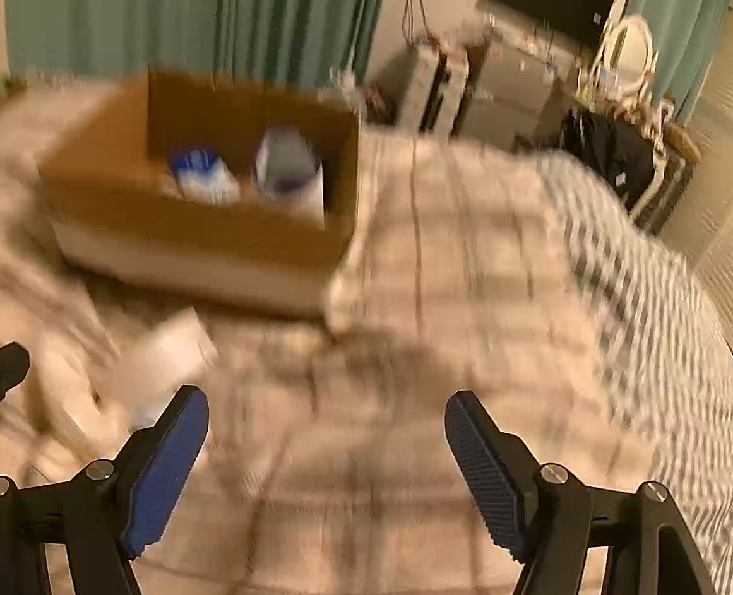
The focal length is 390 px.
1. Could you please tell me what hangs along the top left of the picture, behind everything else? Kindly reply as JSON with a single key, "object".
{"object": "green curtains"}
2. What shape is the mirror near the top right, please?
The mirror is oval.
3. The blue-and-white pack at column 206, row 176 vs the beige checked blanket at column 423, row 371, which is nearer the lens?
The beige checked blanket
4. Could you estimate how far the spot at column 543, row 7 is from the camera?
Approximately 1.566m
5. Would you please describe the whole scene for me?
The view looks over a bed covered with a beige checked blanket, with an open cardboard box holding a couple of blue-and-white items towards the left. Two dark gripper fingers reach in from the bottom, and a pale object lies near the left one. Behind the bed are green curtains, some furniture, a white-framed oval mirror and a dark bag, and the picture is somewhat blurry.
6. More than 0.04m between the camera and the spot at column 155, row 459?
Yes
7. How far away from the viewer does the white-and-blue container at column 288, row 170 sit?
Approximately 0.218m
